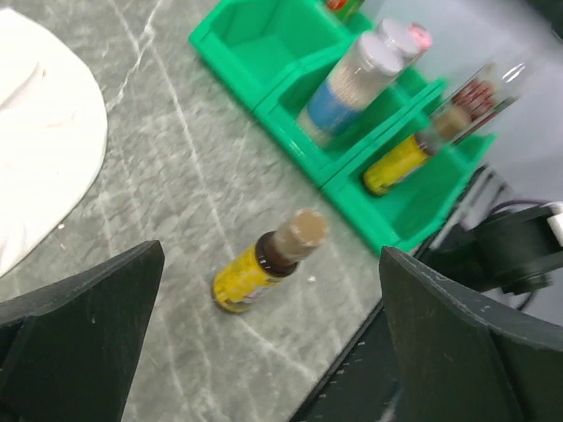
Query: What's the distance to the point at (535, 43) from the camera position? No need to be exact.
Result: 23 in
Query: How far apart are the point at (535, 43) and the point at (328, 141) in real space, point to point? No need to be exact.
Result: 15 in
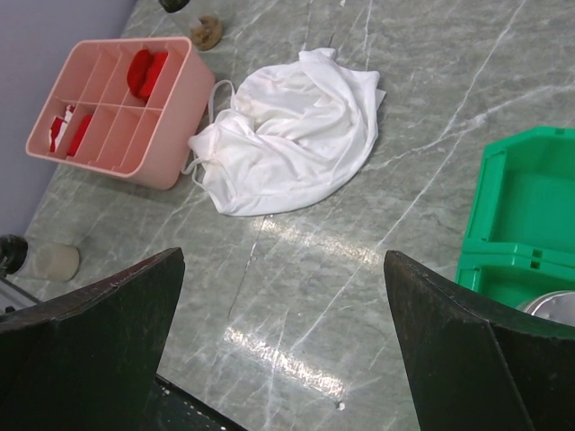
Query: What's the distance to the point at (425, 158) from the camera position? No need to be exact.
Result: 17 in
Query: How far apart are the point at (298, 304) and the point at (326, 53) in real space, point to point? No need to be exact.
Result: 14 in
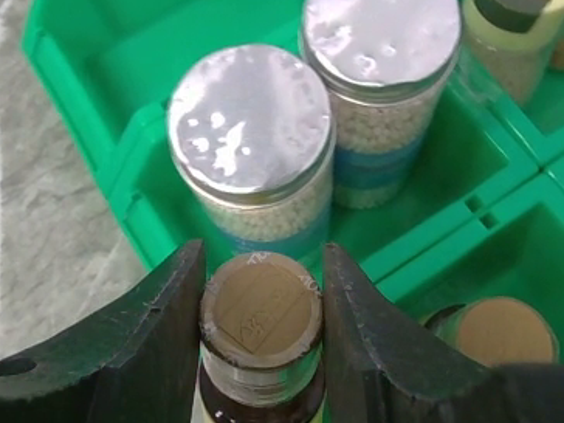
Query: What's the distance to the point at (400, 240) from the camera position? No need to be exact.
Result: 10 in
Query: How far apart are the point at (350, 360) and the point at (389, 24) in real space, point to point? No need to be exact.
Result: 6 in
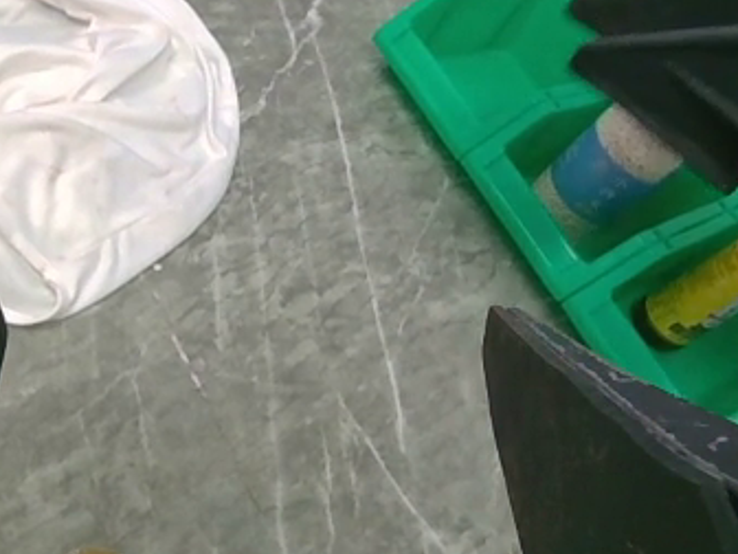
Query: What's the distance to the point at (361, 449) from the camera position? No need to be exact.
Result: 19 in
Query: How far apart are the point at (732, 245) and the point at (519, 154) in real space, point to point? No need to be exact.
Result: 6 in
